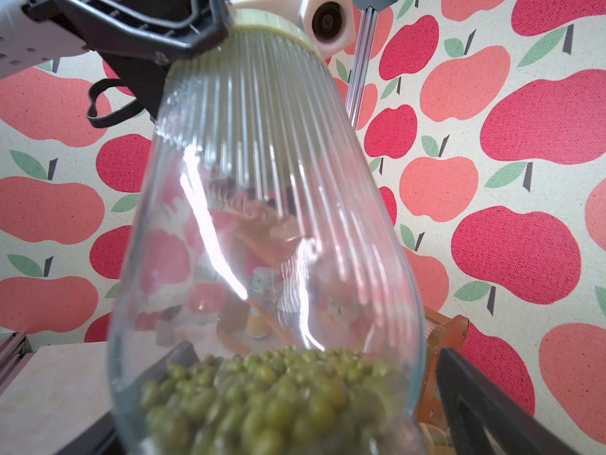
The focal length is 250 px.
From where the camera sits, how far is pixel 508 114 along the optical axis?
44.5 cm

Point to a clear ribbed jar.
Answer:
(268, 189)

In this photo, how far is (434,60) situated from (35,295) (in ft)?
3.45

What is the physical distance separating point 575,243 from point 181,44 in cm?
51.7

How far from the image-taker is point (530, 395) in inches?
14.96

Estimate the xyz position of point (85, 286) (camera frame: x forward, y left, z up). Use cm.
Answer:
(62.6, 51.7, -13.0)

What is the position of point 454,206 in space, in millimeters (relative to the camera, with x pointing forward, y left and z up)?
(514, -314, 42)

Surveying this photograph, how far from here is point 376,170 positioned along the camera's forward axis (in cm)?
72.7

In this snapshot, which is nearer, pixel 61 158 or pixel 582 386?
pixel 582 386

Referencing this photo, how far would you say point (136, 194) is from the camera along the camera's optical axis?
62.5 cm

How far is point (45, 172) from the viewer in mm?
554

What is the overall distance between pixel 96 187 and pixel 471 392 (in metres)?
0.74

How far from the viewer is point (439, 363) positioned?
94 mm

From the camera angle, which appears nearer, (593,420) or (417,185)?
(593,420)

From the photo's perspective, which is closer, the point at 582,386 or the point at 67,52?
the point at 67,52

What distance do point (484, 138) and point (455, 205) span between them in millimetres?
129

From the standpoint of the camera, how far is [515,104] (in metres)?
0.44

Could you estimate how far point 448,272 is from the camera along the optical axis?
1.679ft
